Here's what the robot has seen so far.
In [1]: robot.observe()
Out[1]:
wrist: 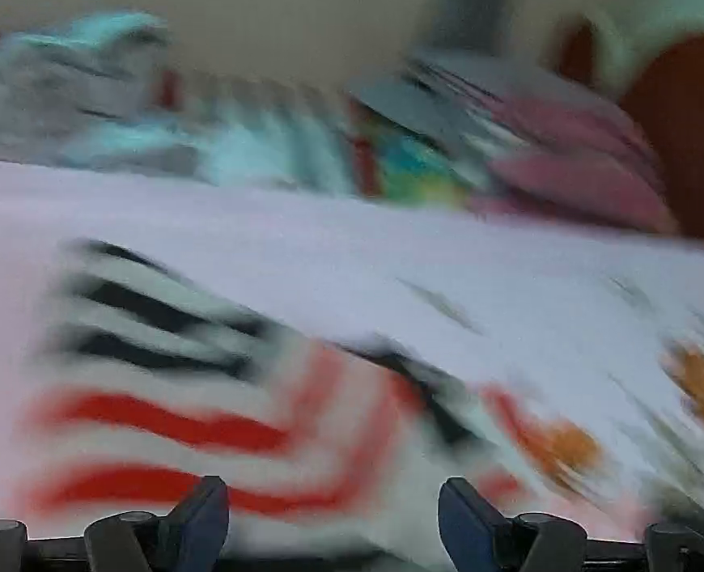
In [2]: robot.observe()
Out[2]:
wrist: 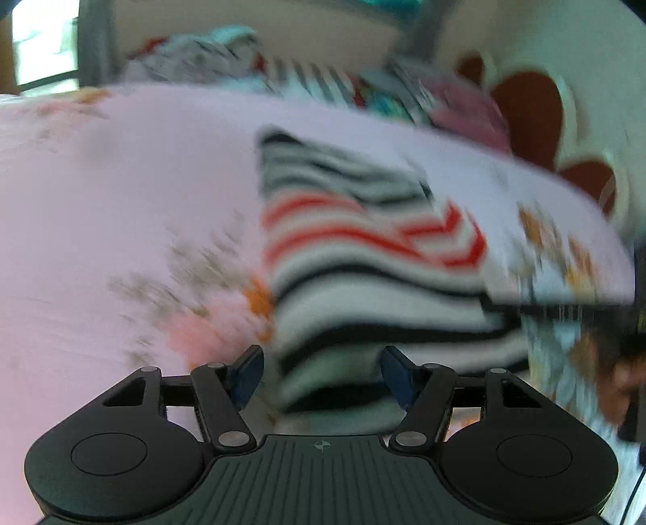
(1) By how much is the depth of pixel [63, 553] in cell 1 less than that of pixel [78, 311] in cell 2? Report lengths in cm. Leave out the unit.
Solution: 8.2
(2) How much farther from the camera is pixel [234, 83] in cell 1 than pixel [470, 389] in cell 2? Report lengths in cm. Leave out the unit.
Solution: 157.0
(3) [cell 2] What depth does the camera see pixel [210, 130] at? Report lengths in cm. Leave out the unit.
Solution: 32.5
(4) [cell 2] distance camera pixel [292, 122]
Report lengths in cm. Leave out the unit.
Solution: 38.1
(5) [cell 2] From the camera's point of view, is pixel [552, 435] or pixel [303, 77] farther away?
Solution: pixel [303, 77]
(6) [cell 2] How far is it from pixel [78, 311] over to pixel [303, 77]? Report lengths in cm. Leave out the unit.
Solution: 148.0
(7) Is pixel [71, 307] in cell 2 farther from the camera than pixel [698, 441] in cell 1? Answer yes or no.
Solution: no
